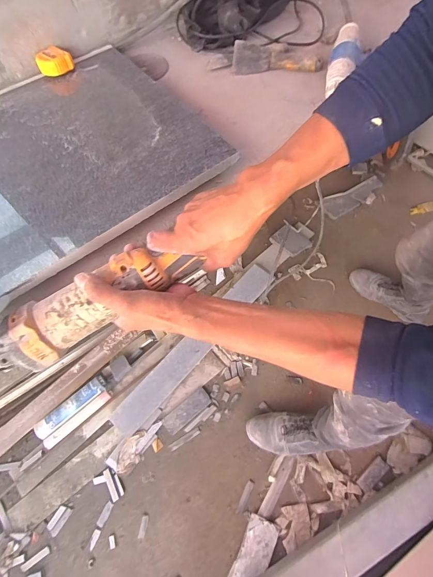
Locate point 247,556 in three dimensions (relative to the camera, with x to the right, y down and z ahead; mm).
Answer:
(89, 774, 876)

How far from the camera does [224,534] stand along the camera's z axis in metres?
0.921

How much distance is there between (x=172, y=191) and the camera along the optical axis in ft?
1.440

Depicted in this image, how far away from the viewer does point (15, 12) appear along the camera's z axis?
0.543m

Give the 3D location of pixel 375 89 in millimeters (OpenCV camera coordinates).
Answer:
(149, -186, 283)

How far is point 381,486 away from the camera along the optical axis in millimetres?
941

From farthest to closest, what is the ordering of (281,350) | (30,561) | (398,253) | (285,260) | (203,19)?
(285,260), (30,561), (398,253), (203,19), (281,350)

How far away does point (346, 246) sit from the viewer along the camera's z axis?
1301 millimetres

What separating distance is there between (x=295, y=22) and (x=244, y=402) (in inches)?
43.20

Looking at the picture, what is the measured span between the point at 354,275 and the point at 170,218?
38.14 inches

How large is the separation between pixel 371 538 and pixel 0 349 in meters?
1.044

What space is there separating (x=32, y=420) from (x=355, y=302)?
126.1 cm

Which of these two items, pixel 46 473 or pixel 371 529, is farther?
pixel 46 473

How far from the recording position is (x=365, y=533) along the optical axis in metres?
0.845

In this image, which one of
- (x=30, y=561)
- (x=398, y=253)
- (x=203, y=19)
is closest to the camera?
(x=203, y=19)

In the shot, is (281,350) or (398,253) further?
(398,253)

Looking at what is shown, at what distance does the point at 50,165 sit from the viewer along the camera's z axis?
18.91 inches

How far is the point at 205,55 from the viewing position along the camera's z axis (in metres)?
0.656

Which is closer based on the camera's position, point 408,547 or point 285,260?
point 408,547

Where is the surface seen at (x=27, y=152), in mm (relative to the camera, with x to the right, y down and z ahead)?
(-310, -223, 497)

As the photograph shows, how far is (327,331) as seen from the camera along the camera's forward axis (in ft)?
1.036

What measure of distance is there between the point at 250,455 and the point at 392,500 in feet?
1.369

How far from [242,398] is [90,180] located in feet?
2.890
